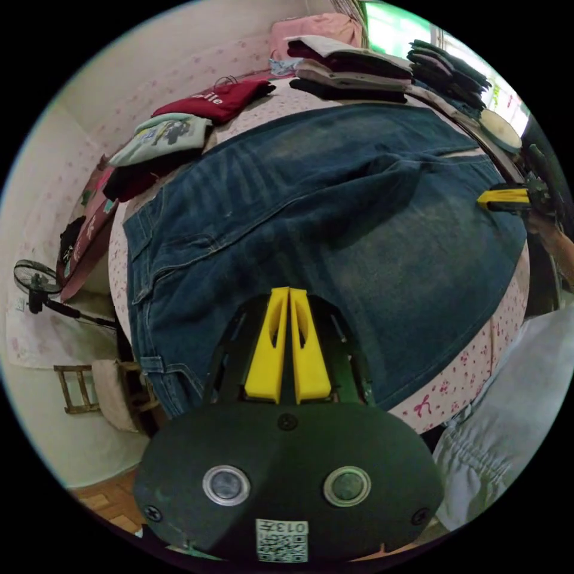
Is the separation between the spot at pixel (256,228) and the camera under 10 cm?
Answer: nope
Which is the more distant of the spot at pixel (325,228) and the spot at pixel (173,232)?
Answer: In terms of distance to the camera, between the spot at pixel (325,228) and the spot at pixel (173,232) the larger belongs to the spot at pixel (173,232).
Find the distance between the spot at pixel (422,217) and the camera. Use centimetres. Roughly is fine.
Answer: The range from the camera to the spot at pixel (422,217) is 17 cm.
